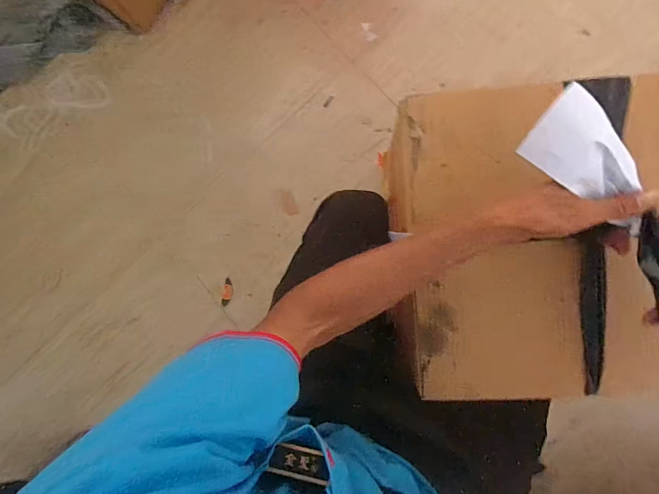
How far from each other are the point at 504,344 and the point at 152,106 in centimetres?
91.0

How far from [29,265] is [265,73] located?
70.6 centimetres

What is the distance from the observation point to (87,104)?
0.886 metres

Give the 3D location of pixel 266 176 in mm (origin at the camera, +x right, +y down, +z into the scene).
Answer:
(-141, -158, 832)

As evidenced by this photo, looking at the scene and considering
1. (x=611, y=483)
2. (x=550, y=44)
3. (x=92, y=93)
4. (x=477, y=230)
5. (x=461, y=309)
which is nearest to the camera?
(x=477, y=230)

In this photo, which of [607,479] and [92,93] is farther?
[92,93]

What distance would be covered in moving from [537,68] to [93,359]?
118.0 centimetres

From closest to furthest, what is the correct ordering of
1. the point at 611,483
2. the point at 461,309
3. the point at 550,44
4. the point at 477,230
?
the point at 477,230 < the point at 461,309 < the point at 611,483 < the point at 550,44

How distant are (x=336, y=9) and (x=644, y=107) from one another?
662 millimetres

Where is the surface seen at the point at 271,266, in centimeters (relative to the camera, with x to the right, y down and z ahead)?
(-12.7, 4.2, 82.6)

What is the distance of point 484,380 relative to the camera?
45.0 cm

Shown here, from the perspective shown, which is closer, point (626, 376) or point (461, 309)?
point (461, 309)

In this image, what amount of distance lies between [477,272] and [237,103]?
691 mm

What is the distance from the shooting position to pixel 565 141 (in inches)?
13.17

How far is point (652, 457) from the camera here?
2.171 feet

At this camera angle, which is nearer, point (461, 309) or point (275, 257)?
point (461, 309)

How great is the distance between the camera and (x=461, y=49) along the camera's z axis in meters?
0.784

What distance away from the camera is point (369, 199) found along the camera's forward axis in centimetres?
56.4

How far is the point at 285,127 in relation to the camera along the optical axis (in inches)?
33.15

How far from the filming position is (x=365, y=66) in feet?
2.675

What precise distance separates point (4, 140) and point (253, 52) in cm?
63.2

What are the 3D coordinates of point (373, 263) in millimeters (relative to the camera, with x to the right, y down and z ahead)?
(45, 16, 376)

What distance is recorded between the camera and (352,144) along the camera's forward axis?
0.810 meters
